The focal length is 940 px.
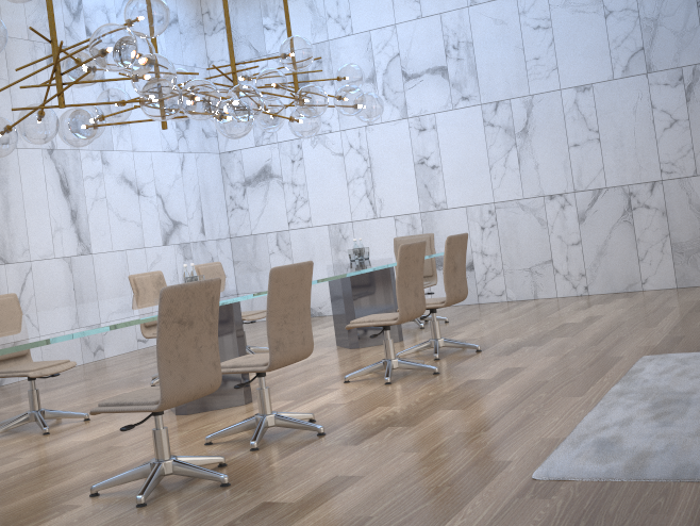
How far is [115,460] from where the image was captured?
5439 millimetres

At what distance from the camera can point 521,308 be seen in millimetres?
11041

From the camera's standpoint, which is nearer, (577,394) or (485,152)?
(577,394)

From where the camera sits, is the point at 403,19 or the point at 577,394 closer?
the point at 577,394

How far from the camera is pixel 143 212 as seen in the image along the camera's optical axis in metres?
12.0

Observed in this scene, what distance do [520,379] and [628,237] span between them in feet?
17.6

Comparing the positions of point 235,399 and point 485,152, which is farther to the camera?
point 485,152

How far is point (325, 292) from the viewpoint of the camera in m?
13.1

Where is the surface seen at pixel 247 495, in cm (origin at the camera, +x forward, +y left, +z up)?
(436, 47, -106)

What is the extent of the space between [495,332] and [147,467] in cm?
503

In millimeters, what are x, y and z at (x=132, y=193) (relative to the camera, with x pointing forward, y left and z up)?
(11829, 2766, 884)

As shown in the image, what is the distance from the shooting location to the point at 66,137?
6459 millimetres

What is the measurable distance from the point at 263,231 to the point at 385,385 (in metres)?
6.91

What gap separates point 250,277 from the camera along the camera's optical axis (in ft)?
27.9

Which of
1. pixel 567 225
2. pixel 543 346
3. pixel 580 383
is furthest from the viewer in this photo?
pixel 567 225

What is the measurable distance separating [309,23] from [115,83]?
2868 millimetres

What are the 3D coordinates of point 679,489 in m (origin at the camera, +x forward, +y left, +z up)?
(3.76, -1.26, -0.86)

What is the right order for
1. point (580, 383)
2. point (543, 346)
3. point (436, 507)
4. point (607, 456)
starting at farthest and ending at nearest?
point (543, 346) > point (580, 383) > point (607, 456) > point (436, 507)

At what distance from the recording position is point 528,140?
1172 cm

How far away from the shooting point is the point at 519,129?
11.7m

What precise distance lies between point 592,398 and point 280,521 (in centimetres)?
240

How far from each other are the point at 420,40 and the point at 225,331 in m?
6.67

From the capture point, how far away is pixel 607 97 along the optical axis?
11262mm
